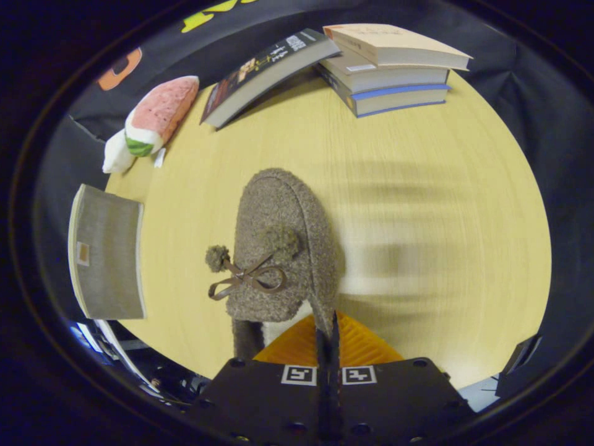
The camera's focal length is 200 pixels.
Need depth of the spot at (380, 242) from the camera. Report lengths in inches. Roughly is fine. Format: JSON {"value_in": 7}
Find out if the spot at (476, 221) is farther than 4.9 inches from the camera
Format: JSON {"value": true}
what is distance of the spot at (403, 347) to the camera
Report lengths in inches. Roughly is fine. Format: JSON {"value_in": 6}
Let me know the depth of the spot at (282, 119). Report lengths in inches. Roughly is fine. Format: JSON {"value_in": 11}
